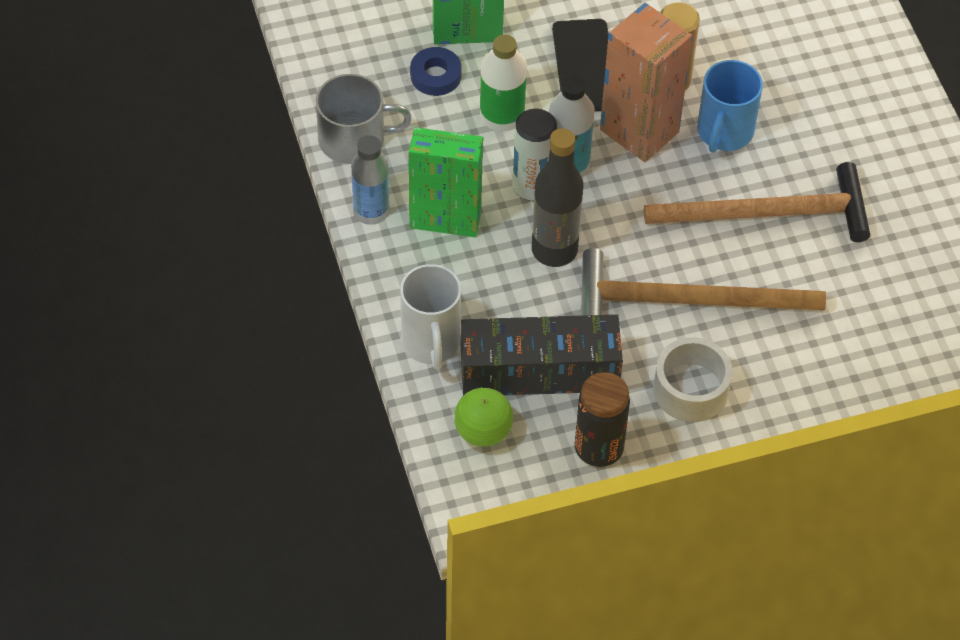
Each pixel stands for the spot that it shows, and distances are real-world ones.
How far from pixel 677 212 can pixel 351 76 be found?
18.14 inches

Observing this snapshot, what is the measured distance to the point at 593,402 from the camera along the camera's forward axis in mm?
2920

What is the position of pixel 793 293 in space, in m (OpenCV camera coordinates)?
(0.395, -0.033, 3.136)

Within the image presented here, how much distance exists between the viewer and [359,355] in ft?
13.596

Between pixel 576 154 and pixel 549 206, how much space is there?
157 millimetres

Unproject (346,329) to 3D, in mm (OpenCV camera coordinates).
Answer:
(-224, 16, 4172)

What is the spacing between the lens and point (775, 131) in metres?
3.310

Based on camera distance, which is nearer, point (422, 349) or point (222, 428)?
point (422, 349)

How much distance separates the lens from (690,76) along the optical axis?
130.91 inches

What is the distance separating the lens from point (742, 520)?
9.510ft

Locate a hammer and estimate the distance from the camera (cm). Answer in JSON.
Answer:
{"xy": [776, 206], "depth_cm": 321.3}

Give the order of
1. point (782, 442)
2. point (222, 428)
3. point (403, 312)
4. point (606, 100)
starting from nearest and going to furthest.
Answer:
point (782, 442)
point (403, 312)
point (606, 100)
point (222, 428)

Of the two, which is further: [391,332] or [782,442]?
[391,332]

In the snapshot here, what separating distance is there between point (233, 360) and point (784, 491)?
148.3 cm

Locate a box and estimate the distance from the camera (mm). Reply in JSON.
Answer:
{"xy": [538, 353], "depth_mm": 3025}

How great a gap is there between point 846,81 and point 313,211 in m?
1.235

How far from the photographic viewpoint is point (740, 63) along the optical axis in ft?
10.668

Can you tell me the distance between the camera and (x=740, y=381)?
10.147 feet

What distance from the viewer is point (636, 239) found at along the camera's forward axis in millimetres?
3209
